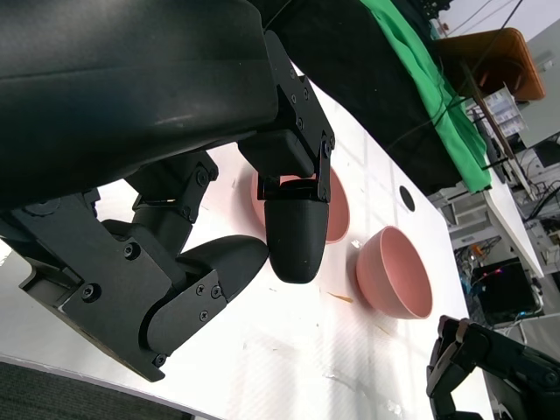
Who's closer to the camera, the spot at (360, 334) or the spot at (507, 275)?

The spot at (360, 334)

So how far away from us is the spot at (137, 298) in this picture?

8.7cm

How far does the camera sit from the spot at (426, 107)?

86.4cm

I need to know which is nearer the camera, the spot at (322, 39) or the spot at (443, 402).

The spot at (443, 402)

